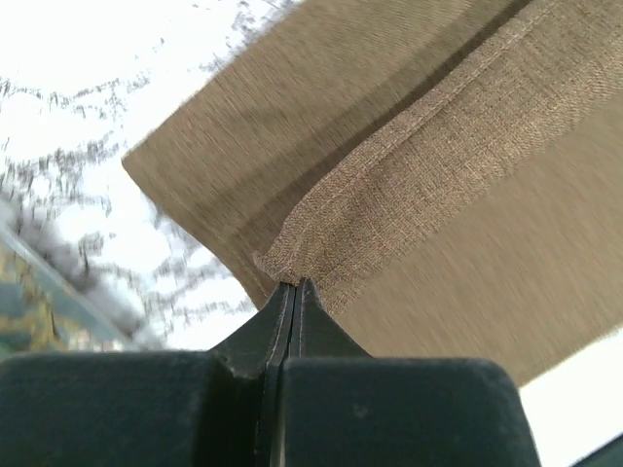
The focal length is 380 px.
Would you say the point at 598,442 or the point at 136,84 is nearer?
the point at 136,84

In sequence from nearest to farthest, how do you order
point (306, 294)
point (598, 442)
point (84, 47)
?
point (306, 294), point (84, 47), point (598, 442)

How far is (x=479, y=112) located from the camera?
0.592 ft

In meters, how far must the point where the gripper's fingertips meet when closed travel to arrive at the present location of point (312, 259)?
0.029

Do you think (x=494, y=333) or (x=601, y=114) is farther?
(x=494, y=333)

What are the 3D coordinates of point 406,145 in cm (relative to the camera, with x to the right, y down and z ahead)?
(4.3, -4.4, 17.9)

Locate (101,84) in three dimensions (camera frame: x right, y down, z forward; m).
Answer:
(-0.095, -0.069, 0.169)

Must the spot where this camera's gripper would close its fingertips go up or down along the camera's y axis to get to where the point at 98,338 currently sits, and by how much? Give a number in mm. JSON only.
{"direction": "down", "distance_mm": 37}

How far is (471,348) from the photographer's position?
0.236m

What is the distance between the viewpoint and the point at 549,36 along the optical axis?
0.574 ft

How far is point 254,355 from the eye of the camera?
7.6 cm

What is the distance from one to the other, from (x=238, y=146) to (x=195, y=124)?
2.3cm

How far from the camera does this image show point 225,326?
0.731 ft

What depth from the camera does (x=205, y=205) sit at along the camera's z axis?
0.194m

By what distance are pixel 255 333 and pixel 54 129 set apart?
152 millimetres

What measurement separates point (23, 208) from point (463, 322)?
9.59 inches

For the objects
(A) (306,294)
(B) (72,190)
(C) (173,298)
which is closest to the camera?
(A) (306,294)

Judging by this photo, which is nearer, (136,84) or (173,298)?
(136,84)

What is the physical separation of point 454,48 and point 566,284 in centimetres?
15.9

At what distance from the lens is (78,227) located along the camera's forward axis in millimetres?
190

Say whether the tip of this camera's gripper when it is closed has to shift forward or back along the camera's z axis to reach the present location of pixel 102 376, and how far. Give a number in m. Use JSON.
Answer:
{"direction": "back", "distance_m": 0.116}

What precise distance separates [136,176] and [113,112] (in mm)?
31

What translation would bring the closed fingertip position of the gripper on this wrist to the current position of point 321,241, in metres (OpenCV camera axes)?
(0.010, -0.017, 0.027)

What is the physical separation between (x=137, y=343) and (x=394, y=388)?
0.220 m

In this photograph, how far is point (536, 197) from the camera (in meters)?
0.210

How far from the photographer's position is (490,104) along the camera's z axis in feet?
0.592

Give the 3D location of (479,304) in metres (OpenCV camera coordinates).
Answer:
(0.098, 0.039, 0.226)
